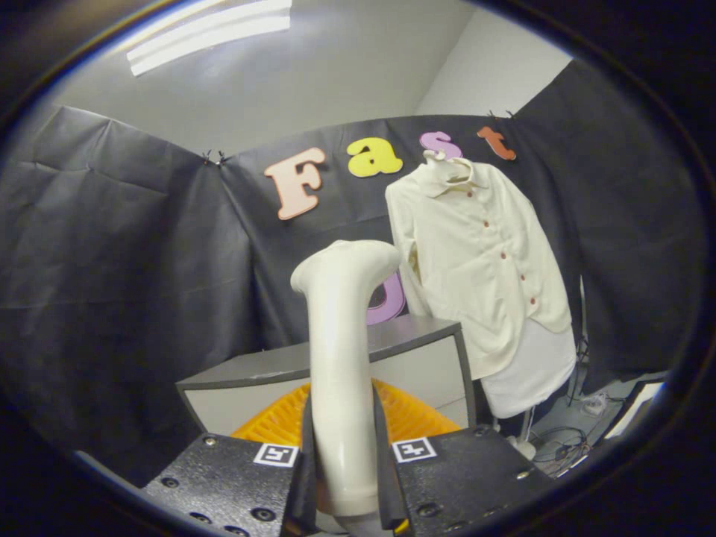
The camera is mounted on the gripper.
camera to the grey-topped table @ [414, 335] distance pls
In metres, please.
0.355 metres.

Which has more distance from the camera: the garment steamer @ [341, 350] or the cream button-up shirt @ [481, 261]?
The cream button-up shirt.

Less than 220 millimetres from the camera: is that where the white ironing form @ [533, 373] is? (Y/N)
N.

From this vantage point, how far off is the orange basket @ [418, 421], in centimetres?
8.6 centimetres.

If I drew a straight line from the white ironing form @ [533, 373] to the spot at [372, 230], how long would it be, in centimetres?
73.8 centimetres.

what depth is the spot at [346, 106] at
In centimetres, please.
198.7 centimetres.

